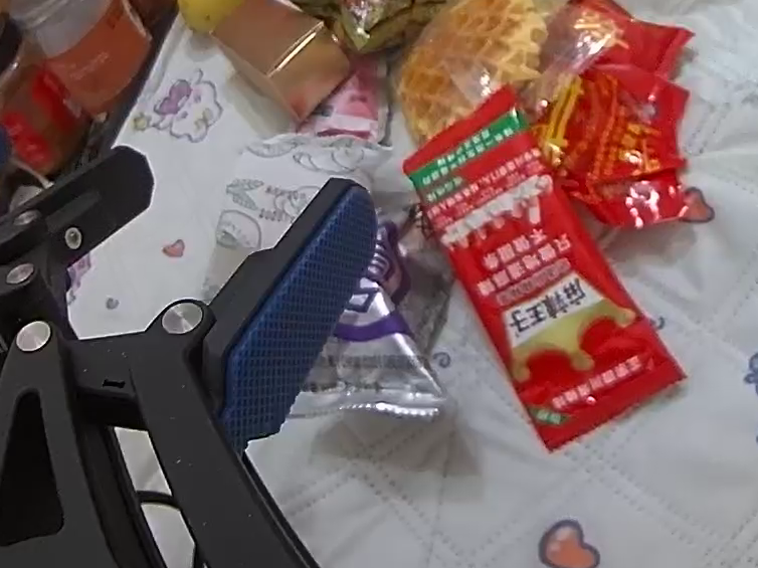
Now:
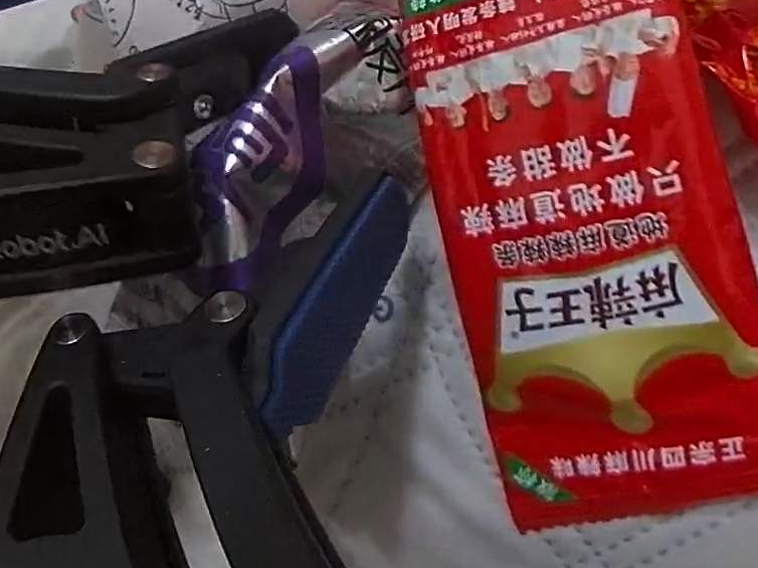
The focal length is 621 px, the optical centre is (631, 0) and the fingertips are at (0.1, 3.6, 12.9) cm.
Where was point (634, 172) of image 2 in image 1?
[548, 244]
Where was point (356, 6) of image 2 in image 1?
[384, 202]
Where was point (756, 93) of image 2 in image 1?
[598, 200]
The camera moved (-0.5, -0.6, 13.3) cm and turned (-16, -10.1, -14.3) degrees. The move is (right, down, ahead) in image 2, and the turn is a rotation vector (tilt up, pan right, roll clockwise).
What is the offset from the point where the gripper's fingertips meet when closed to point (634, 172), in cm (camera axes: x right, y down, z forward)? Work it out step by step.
Match in image 1: (548, 244)
Lens distortion: too large to triangulate
Estimated depth ≈ 9.8 cm
Right of the camera = (x − centre x) × depth ÷ focal length = (634 − 631) × 9.8 ÷ 621 = 0.0 cm
Down from the camera = (y − centre y) × depth ÷ focal length = (172 − 0) × 9.8 ÷ 621 = 2.7 cm
Offset = (right, down, depth) − fingertips = (0.0, 2.7, 9.8) − (0.1, 3.6, 12.9) = (-0.1, -0.9, -3.1) cm
Is that point where the fingertips would close? maybe
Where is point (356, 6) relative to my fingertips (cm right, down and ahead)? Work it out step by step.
Match in image 1: (384, 202)
Lens distortion: too large to triangulate
Estimated depth ≈ 12.3 cm
Right of the camera ≈ -5.9 cm
Down from the camera ≈ 0.1 cm
Offset = (right, down, depth) − fingertips = (-5.9, 0.1, 12.3) − (0.1, 3.6, 12.9) = (-6.0, -3.5, -0.6) cm
Is that point where the fingertips would close? no
